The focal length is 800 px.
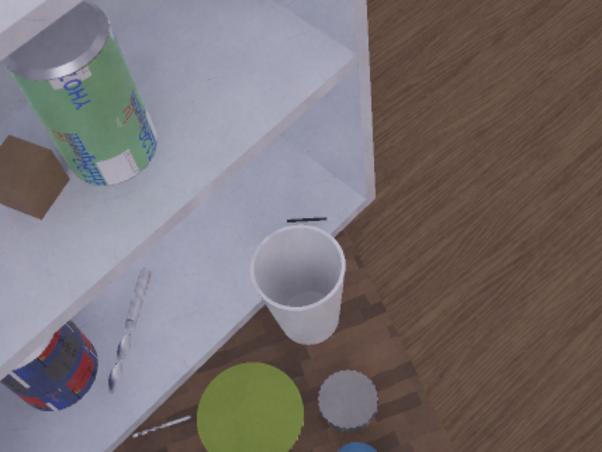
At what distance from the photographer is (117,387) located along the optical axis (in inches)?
27.77

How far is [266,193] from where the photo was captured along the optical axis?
0.790 meters

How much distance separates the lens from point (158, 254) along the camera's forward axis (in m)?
0.768

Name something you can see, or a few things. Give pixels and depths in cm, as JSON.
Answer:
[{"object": "cap", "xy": [348, 400], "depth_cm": 67.9}, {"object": "block", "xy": [24, 176], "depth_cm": 52.5}, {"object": "cup", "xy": [301, 280], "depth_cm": 72.8}]

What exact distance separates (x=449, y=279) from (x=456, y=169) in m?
0.122

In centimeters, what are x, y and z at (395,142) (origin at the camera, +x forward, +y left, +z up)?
(82.3, -9.8, 8.6)

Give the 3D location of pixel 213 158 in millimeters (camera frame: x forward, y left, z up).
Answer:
(562, 62, 48)

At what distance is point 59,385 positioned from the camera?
25.99 inches

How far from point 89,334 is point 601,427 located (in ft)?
1.478

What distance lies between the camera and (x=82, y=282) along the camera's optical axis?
0.523 meters

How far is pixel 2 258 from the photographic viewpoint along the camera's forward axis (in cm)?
53.9

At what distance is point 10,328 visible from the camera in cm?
51.1

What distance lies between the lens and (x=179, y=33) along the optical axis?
2.052ft
